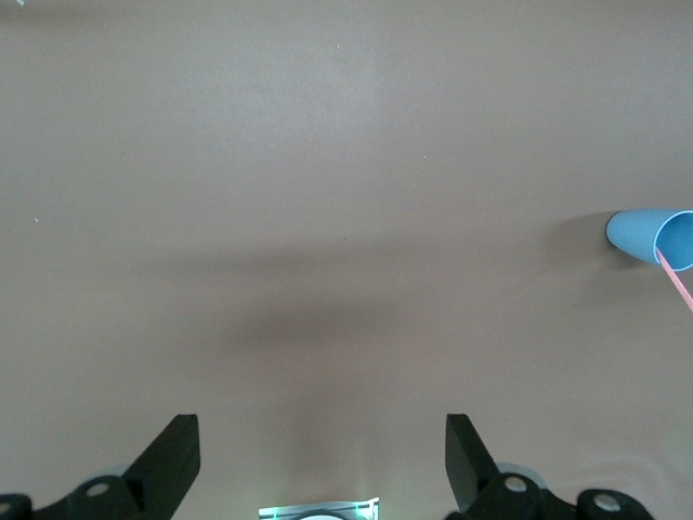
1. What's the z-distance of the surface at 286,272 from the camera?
Around 57.7 cm
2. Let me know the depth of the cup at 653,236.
Around 51.1 cm
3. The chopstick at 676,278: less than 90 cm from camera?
Yes
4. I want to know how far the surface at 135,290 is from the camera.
Around 56.1 cm
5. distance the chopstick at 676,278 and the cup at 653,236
Around 6.0 cm
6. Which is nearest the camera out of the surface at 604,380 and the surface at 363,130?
The surface at 363,130
